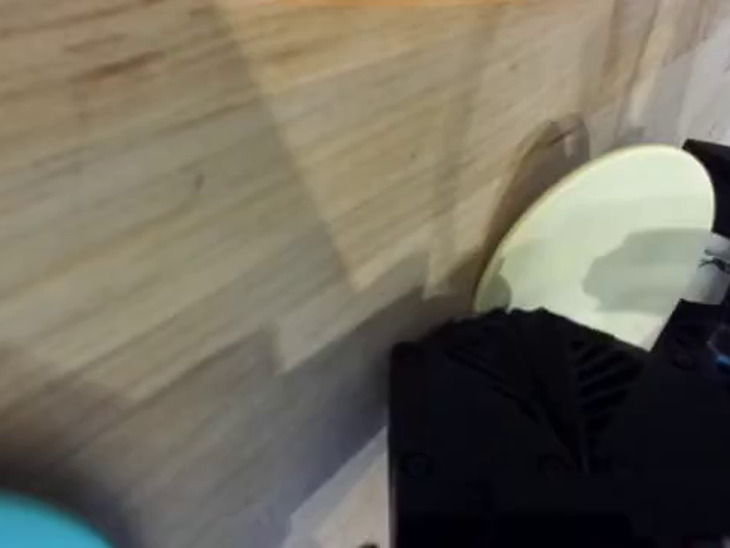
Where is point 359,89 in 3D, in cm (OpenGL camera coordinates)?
(-0.1, 3.7, -11.3)

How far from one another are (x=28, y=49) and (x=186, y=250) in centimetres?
3.6

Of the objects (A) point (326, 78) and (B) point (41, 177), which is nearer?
(B) point (41, 177)

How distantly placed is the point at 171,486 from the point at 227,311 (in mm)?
37

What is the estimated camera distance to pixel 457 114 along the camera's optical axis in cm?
14.6

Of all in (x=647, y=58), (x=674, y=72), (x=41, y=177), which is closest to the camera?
(x=41, y=177)

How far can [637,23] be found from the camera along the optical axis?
9.37 inches

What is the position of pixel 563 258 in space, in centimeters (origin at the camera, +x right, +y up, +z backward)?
(7.0, 0.6, -19.4)

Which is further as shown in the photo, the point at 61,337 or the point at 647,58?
the point at 647,58

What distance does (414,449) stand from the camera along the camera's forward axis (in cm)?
13.2

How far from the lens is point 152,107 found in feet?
0.262

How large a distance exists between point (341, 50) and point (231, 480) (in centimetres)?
9.3

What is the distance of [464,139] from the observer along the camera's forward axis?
0.503 ft

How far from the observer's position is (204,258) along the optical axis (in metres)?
0.096

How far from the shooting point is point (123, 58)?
75 mm

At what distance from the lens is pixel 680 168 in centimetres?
19.0

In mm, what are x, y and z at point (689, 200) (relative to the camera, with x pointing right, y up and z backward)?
(118, 27, -199)

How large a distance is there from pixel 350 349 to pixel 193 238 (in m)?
0.062

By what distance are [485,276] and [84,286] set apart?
13.1cm

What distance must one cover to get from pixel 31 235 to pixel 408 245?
3.71 inches

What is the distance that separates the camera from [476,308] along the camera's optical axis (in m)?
0.188

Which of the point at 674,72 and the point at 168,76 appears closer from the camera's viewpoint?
the point at 168,76

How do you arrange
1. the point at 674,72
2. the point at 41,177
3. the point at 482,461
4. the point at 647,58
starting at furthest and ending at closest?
the point at 674,72 > the point at 647,58 > the point at 482,461 > the point at 41,177
